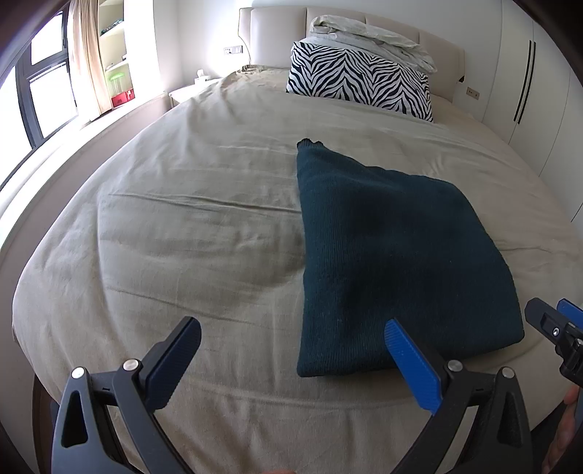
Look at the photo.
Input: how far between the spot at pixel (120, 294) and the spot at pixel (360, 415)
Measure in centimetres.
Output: Around 24.5 centimetres.
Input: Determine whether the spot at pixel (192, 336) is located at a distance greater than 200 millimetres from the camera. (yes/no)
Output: no
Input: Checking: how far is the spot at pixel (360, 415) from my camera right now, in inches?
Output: Looks like 5.0 inches.
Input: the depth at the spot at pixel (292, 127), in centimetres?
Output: It's about 41.7 centimetres away.
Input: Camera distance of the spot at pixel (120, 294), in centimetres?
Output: 17.7 centimetres from the camera.
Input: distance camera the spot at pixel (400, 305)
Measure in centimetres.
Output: About 14.1 centimetres from the camera.
